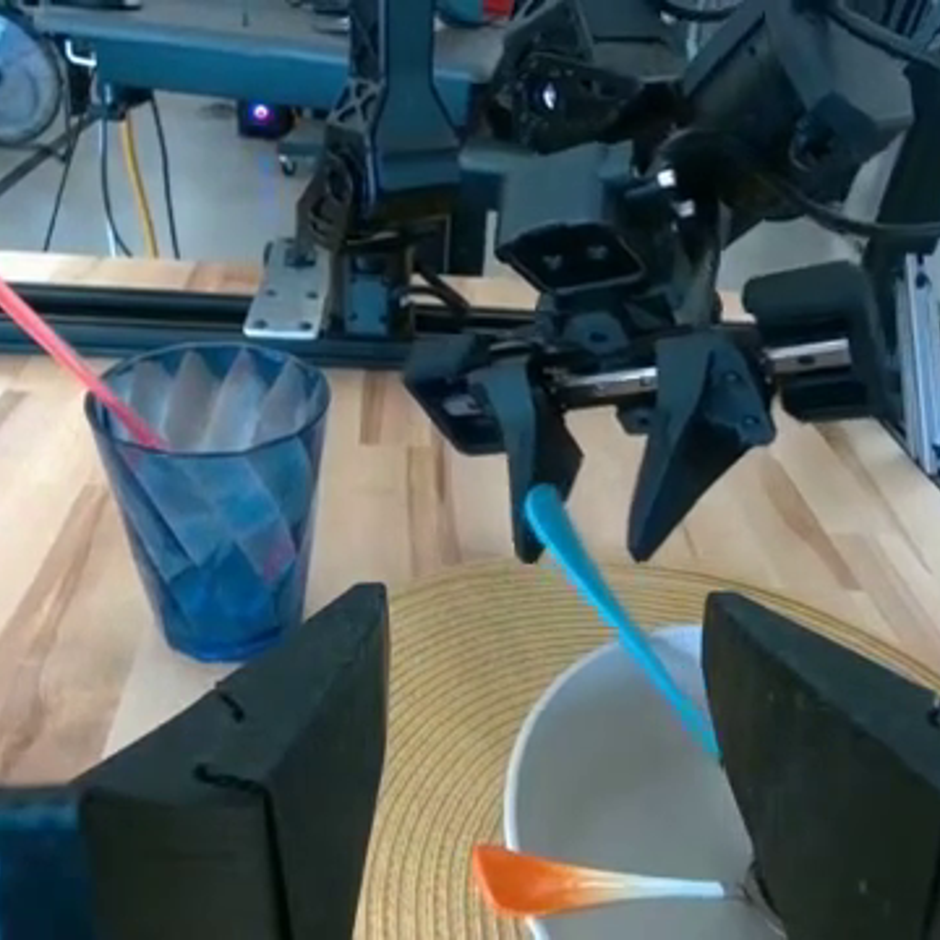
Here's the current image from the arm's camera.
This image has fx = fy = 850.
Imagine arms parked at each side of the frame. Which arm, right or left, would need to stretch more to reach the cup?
right
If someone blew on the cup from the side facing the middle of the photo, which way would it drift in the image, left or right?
left
